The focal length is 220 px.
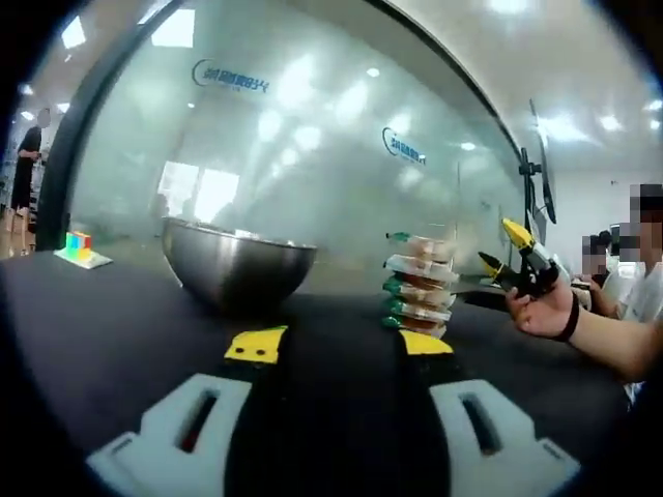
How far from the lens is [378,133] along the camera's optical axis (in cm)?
67.6

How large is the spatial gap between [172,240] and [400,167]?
0.724 meters

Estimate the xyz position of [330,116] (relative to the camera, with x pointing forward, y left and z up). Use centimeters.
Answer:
(58.1, 1.9, 36.9)

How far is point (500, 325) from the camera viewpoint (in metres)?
0.375

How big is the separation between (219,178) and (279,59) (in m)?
0.416

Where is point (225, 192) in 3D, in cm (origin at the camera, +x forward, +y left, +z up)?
(45.7, 26.3, 11.2)

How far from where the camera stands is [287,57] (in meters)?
0.488

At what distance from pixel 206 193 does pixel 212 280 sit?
301 mm

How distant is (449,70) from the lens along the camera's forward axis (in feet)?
3.237

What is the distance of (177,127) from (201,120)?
0.065 metres

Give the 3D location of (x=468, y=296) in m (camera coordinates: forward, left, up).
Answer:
(1.097, -0.776, -0.335)

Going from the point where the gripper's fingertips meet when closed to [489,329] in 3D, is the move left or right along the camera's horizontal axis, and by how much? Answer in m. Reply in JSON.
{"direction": "right", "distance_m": 0.324}

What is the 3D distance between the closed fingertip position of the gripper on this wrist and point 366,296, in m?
0.511

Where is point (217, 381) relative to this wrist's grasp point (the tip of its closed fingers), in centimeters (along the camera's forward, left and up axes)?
(-6.8, 4.0, 0.1)

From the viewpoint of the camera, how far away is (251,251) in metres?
0.236

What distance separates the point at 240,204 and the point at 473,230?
117.0 centimetres

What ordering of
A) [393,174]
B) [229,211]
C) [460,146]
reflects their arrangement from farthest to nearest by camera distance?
[460,146] → [393,174] → [229,211]

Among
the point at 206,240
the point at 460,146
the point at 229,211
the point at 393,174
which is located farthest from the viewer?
the point at 460,146

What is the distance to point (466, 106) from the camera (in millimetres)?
1066

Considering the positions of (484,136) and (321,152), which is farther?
(484,136)

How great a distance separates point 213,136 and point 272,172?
0.599ft

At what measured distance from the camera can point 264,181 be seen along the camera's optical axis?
50.3 cm

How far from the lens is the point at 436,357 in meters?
0.075

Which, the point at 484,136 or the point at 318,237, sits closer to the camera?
the point at 318,237

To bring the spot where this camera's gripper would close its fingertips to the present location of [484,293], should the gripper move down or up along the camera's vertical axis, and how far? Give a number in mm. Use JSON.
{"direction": "down", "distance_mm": 252}

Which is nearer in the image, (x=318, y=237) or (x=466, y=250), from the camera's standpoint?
(x=318, y=237)

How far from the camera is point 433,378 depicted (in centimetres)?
6.2
